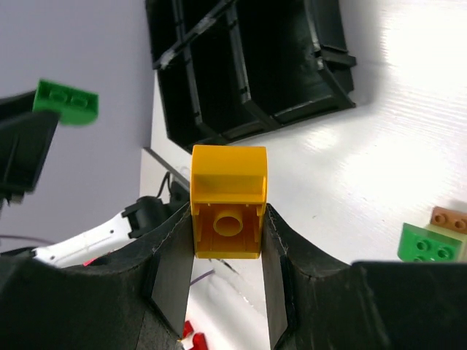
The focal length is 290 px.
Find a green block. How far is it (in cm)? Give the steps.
Position in the image: (76, 105)
Opposite edges: (61, 122), (71, 86)
Size in the image = √((71 - 61)² + (122 - 86)²) = 37 px
Real size ≈ 3.2 cm
Depth = focal length × real size / size in the image = 290 × 3.2 / 37 = 25.1 cm
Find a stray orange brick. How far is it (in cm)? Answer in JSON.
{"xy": [448, 219], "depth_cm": 26.8}
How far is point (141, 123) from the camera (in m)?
0.82
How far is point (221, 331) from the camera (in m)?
0.68
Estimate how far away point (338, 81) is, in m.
0.32
